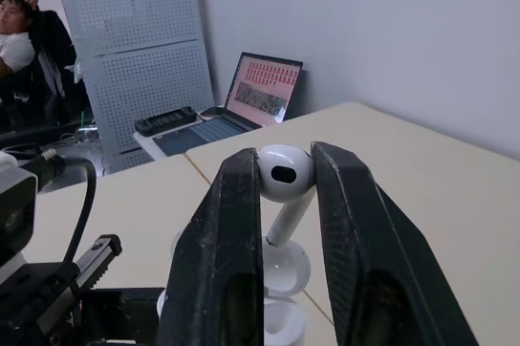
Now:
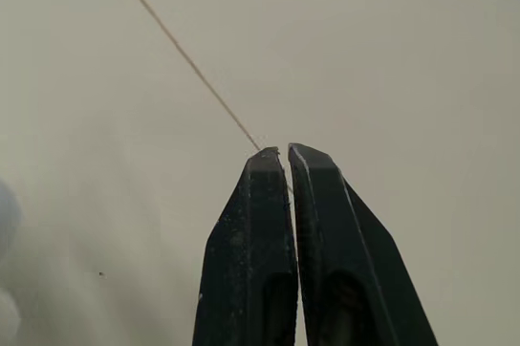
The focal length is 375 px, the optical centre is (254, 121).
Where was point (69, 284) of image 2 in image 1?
out of view
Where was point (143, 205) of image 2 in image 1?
out of view
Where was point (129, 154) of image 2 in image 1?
out of view
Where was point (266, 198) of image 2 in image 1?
on the gripper
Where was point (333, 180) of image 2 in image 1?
on the gripper
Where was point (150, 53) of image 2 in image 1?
hidden
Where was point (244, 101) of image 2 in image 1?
hidden
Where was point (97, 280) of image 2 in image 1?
out of view
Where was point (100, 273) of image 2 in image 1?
out of view
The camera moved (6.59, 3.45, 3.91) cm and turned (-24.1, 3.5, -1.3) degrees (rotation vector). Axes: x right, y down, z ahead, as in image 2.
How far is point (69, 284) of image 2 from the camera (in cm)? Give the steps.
Match in image 1: out of view, so can't triangulate
Depth ≈ 23.4 cm
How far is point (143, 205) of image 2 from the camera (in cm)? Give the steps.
Match in image 1: out of view, so can't triangulate
Depth ≈ 27.2 cm
